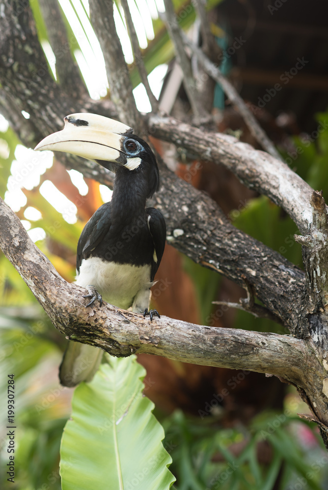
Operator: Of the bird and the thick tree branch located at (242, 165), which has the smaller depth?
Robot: The bird sits closer.
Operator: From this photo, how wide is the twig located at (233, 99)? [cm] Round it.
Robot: I'd put it at 2 cm.
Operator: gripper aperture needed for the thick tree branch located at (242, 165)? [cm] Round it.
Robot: About 6 cm across.
